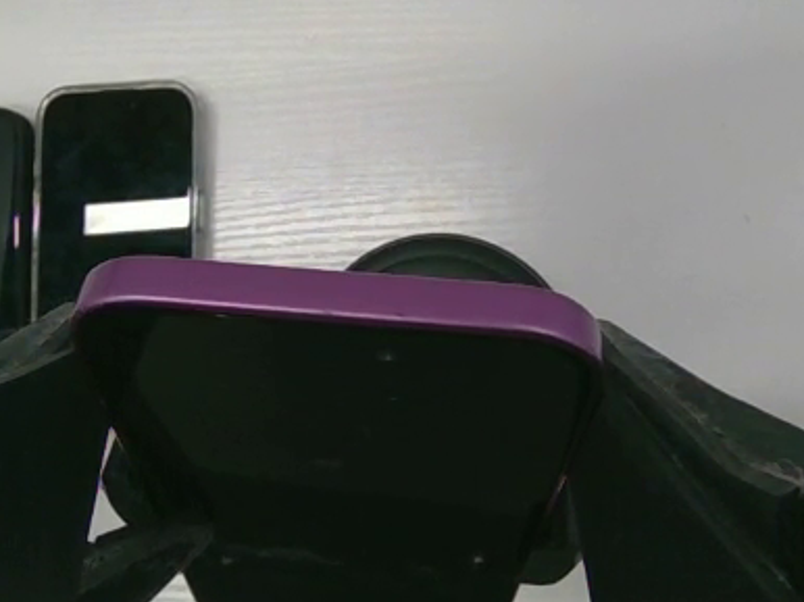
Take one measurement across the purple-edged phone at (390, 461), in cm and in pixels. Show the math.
Physical size ≈ 6.8 cm
Endpoints: (122, 438), (564, 476)
Apparent size = sqrt((564 - 122)^2 + (476 - 438)^2) = 444 px
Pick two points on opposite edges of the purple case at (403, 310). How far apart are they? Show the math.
Physical size ≈ 6.6 cm
Endpoints: (84, 285), (599, 326)
Apparent size = sqrt((599 - 84)^2 + (326 - 285)^2) = 517 px
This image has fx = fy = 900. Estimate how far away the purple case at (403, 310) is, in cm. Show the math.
Depth = focal length * physical size / apparent size = 900 * 6.6 / 517 = 11.5 cm
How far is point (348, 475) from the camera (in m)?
0.141
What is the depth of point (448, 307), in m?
0.111
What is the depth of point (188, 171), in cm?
38.8
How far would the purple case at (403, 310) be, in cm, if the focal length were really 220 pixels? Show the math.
Depth = focal length * physical size / apparent size = 220 * 6.6 / 517 = 2.8 cm
